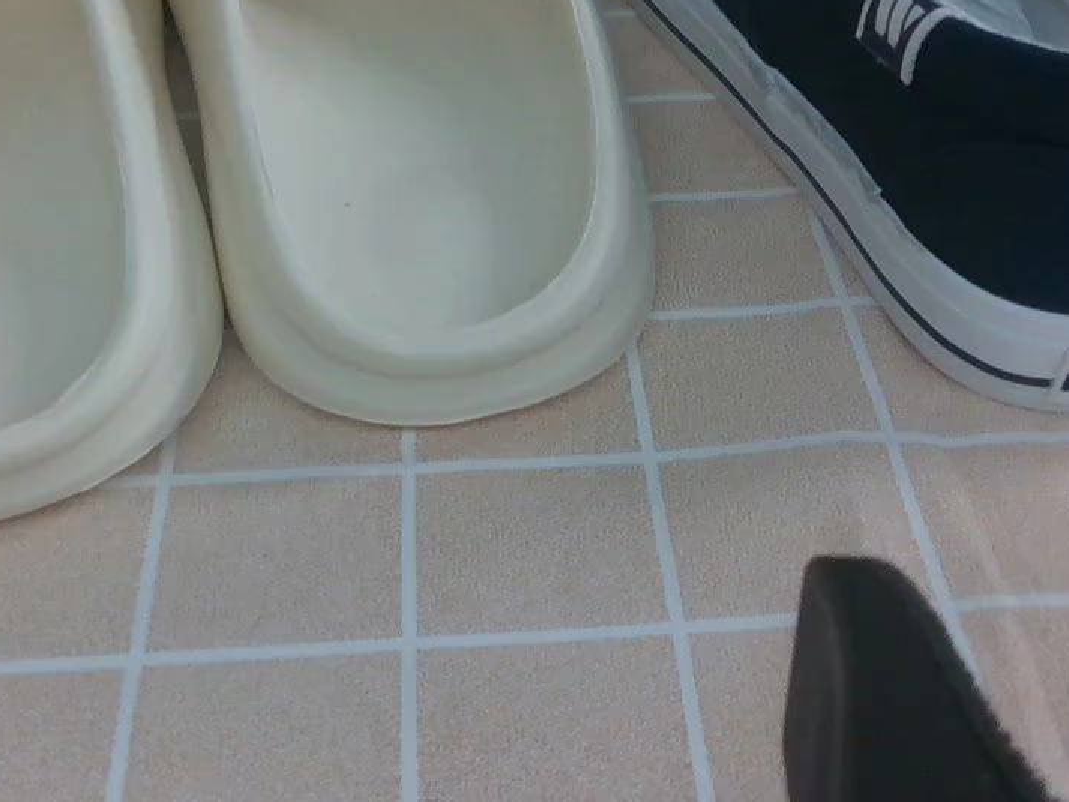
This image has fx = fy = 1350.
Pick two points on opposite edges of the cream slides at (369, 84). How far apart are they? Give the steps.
Physical size ≈ 10.6 cm
Edge pixels: (200, 118), (605, 38)
Apparent size = √((605 − 200)² + (118 − 38)²) = 413 px
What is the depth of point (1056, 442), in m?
0.324
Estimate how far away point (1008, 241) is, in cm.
30.4
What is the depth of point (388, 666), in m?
0.286
